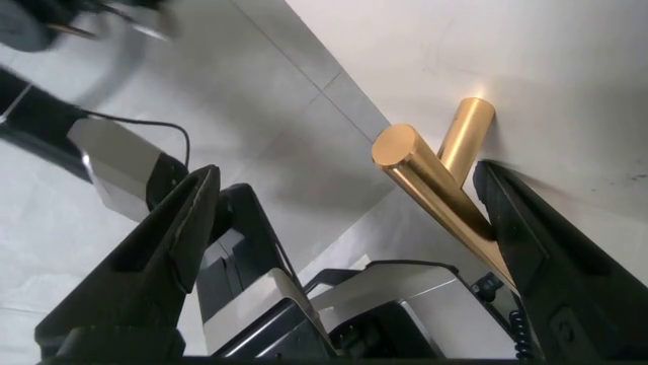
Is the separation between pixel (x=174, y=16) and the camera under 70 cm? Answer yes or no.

Yes.

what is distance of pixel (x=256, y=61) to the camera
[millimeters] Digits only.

594

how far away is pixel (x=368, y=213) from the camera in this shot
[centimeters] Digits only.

96.8

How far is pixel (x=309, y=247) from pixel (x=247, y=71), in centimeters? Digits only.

57.7

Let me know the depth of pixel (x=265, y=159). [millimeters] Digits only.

746

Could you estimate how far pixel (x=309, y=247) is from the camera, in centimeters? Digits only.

100.6

